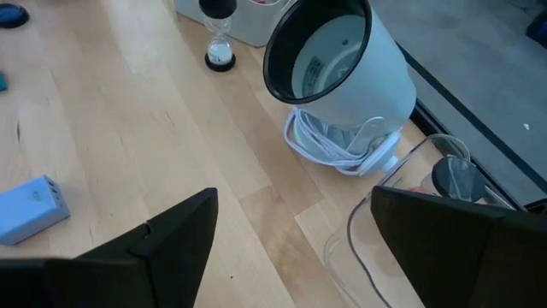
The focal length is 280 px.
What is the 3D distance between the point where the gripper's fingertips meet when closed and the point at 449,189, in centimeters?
20.6

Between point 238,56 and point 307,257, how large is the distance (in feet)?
1.022

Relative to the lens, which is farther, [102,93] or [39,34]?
[39,34]

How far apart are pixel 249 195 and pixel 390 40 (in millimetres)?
216

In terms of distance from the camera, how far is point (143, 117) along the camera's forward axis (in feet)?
1.192

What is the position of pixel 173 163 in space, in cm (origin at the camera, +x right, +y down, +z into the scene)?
(-12.0, 1.3, 33.9)

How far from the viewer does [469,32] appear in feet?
6.795

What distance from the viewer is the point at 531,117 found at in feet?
5.588

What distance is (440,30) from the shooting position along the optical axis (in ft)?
6.683

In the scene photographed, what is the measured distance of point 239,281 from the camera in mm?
286

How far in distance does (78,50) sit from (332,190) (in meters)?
0.410

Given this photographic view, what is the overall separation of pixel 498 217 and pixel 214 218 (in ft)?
0.277

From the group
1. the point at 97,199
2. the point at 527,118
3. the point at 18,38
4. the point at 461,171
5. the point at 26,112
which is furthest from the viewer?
the point at 527,118

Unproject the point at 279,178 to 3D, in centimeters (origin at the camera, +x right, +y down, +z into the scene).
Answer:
(1.0, 3.1, 34.8)

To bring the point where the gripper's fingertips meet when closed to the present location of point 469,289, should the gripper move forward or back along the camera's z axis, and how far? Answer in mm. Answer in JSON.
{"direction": "back", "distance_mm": 47}

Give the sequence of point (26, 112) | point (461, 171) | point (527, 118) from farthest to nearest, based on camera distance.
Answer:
point (527, 118)
point (26, 112)
point (461, 171)

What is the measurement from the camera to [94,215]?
0.978 feet

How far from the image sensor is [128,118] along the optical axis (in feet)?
1.183

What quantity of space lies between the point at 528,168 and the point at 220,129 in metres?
1.859

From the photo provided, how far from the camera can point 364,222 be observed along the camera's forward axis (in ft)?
1.095

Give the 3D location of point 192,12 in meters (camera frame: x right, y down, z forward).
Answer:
(-0.130, -0.230, 0.455)

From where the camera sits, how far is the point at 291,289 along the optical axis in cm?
28.9

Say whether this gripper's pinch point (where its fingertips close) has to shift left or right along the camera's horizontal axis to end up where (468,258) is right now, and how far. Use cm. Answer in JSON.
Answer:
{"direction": "right", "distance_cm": 3.3}

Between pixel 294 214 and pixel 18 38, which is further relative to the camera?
pixel 18 38

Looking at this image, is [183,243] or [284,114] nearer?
[183,243]

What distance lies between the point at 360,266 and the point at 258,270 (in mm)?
113

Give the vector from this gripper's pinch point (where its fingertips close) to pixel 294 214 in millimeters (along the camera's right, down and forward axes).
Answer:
(16, 53, 219)
